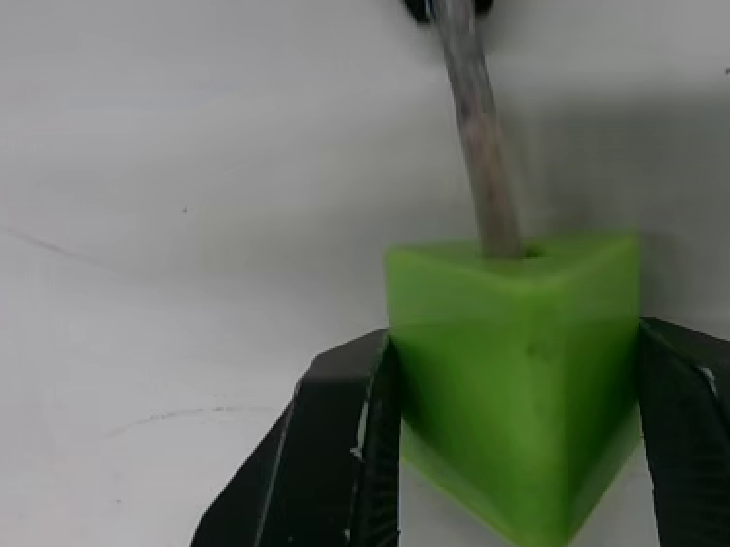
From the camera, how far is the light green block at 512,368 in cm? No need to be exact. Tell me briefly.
That's 8cm.
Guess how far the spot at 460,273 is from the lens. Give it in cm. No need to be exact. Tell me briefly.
Close to 8cm.
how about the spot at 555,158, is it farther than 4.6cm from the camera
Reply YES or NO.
YES
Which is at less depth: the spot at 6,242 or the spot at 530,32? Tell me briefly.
Closer: the spot at 530,32
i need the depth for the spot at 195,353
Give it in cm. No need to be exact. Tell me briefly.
11cm, roughly.
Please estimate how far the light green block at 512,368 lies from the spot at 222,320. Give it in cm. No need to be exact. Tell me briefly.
5cm or so.
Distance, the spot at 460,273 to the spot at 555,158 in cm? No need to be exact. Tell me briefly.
About 2cm, straight-line.
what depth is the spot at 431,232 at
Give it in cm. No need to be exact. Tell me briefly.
Depth: 10cm.
